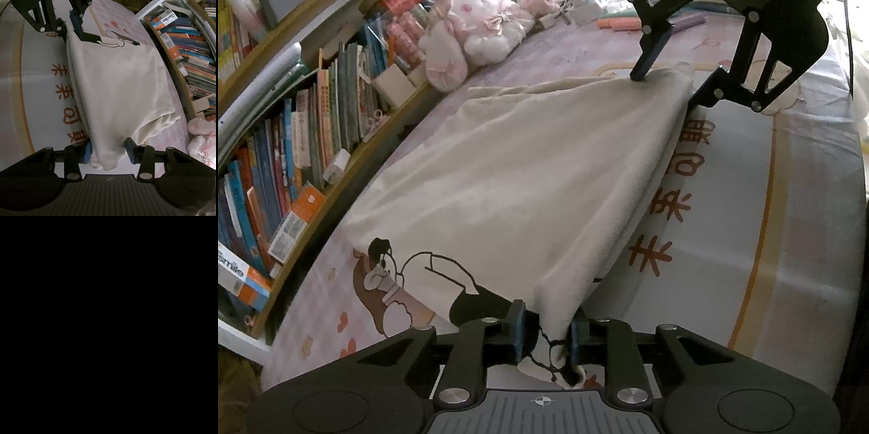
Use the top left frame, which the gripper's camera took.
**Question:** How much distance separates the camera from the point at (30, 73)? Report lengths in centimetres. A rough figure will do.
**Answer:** 14 cm

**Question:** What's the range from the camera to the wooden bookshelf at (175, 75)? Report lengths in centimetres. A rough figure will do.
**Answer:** 50 cm

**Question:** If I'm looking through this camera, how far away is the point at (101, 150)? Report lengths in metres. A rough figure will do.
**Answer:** 0.11 m

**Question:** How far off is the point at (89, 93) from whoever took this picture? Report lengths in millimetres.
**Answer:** 134 mm

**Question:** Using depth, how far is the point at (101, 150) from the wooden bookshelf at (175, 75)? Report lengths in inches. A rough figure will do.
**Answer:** 21 in

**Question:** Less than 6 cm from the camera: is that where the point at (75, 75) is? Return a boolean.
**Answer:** False

